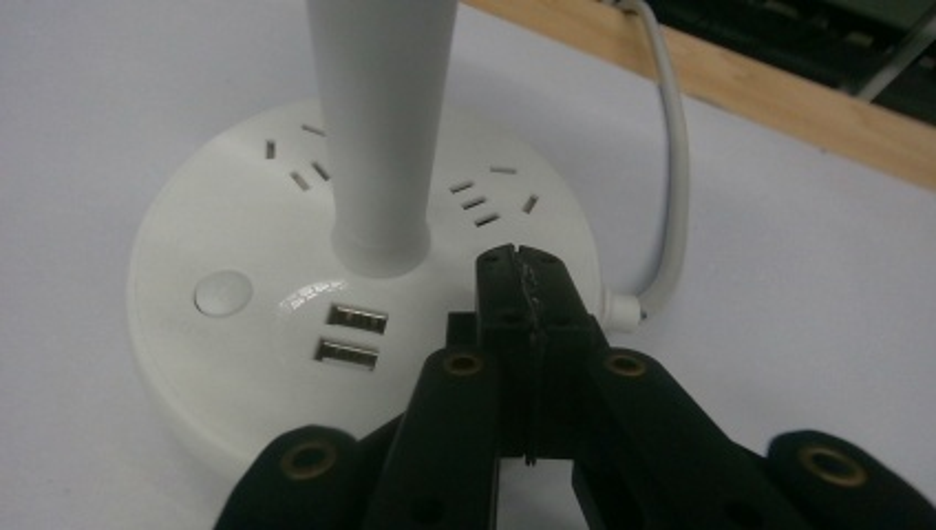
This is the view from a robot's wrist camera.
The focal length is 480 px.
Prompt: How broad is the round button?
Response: 0.012 metres.

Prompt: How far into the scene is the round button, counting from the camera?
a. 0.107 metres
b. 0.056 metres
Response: a

